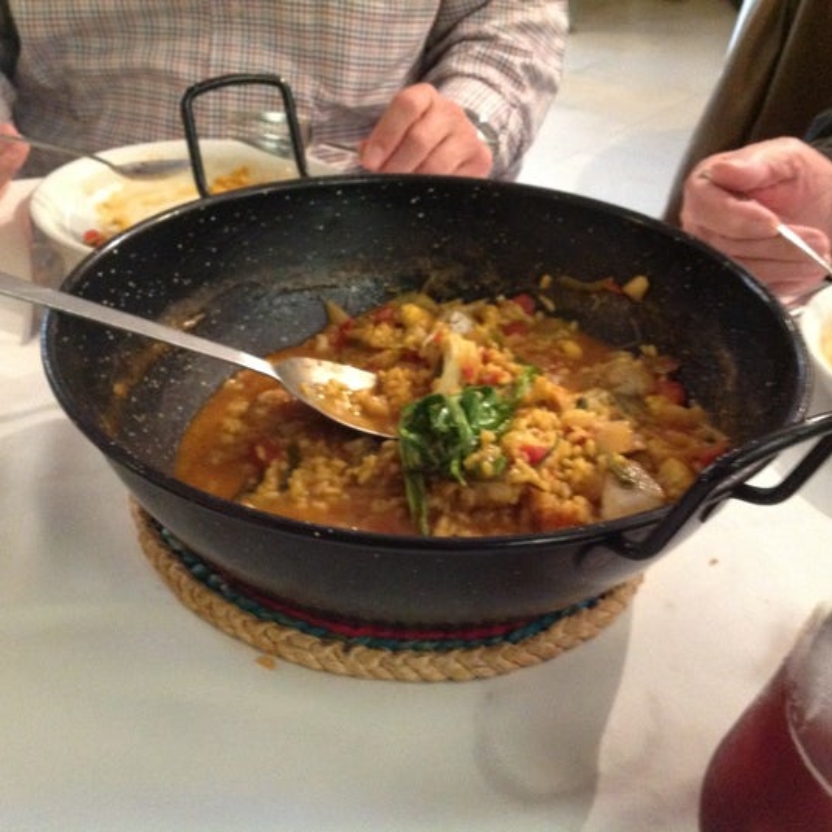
Prompt: What depth does the camera see the metal pan handle at [236, 82] at? [centimeters]
Response: ~76.2 centimetres

Prompt: The white plate at [135, 199], length end to end? [centimeters]
Response: ~19.5 centimetres

Prompt: What's farther from the viewpoint: the woven straw trivet at [369, 646] or the white plate at [135, 199]?
Response: the white plate

Prompt: Please determine how far apart the woven straw trivet at [369, 646] and the white plate at [135, 199] are. [centimeters]
Response: ~40.9 centimetres

Prompt: I need the width of the metal pan handle at [236, 82]. [centimeters]
Response: ~6.8 centimetres

